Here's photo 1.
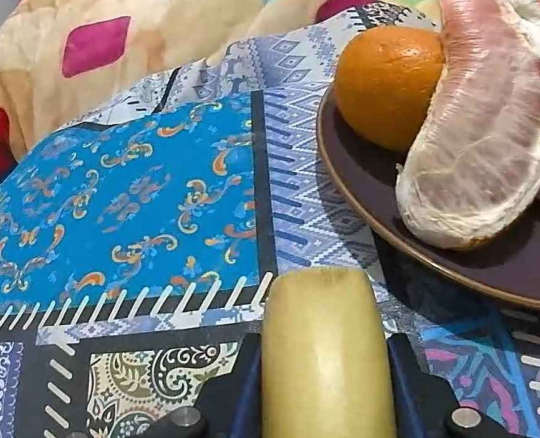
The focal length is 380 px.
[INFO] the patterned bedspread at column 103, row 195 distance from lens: 18.7 centimetres.
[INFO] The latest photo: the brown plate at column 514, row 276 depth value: 11.2 centimetres.
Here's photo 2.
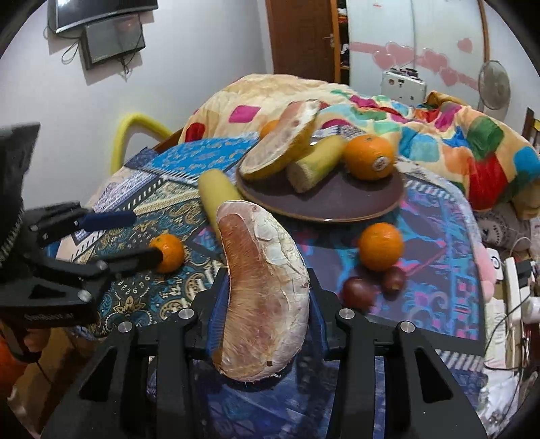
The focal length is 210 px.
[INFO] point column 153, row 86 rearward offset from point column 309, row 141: 85.0 centimetres.
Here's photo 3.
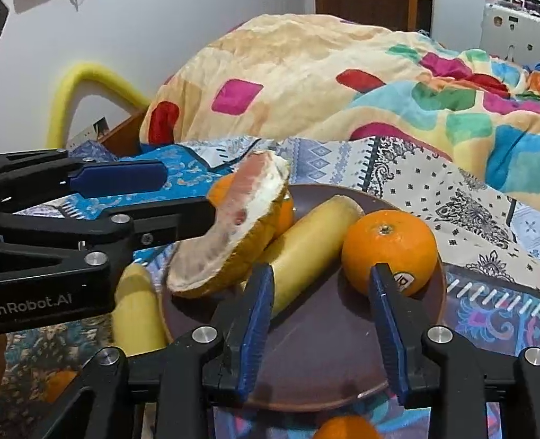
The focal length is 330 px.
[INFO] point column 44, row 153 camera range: 16.0 centimetres.
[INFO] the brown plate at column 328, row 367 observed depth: 17.6 centimetres.
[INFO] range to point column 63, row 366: 19.7 centimetres.
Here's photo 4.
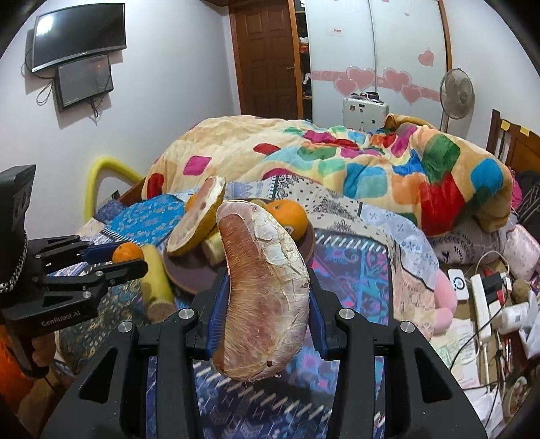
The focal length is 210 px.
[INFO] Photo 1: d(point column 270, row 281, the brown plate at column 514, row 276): 9.0 centimetres.
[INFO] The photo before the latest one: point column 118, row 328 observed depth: 19.1 centimetres.
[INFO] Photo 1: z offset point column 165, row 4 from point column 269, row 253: 25.9 centimetres.
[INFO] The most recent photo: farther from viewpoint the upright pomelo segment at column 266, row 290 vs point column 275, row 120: Point column 275, row 120.
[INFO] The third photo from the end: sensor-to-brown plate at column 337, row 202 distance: 20.0 centimetres.
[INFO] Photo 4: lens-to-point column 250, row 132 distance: 82.1 centimetres.
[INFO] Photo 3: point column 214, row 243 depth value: 19.4 centimetres.
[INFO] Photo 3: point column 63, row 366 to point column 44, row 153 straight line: 15.5 centimetres.
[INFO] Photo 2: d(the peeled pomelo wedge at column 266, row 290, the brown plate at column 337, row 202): 14.0 centimetres.
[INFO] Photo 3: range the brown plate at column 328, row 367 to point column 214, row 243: 9.9 centimetres.
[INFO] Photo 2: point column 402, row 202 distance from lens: 19.7 centimetres.
